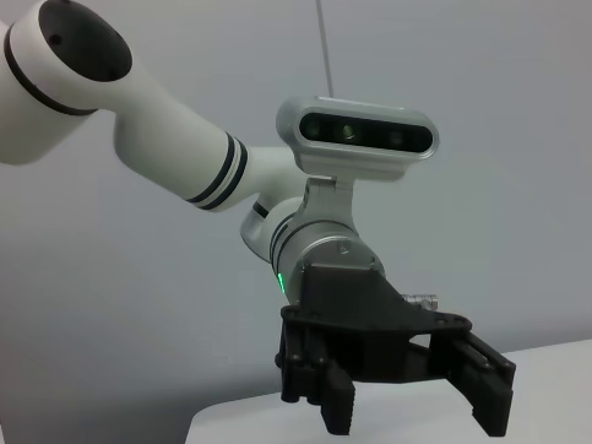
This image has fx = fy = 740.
Tell me the distance from the camera to the point at [370, 398].
Answer:
83.8 cm, roughly.
Estimate the distance that separates the point at [456, 432] and the point at [130, 216].
Answer:
I'd say 42.6 cm.
Could you figure out which of the point at [217, 195] and the point at [130, 216] is farther away?
Answer:
The point at [130, 216] is further.
hey which is further back, the point at [456, 432] or the point at [27, 190]
Answer:
That's the point at [27, 190].
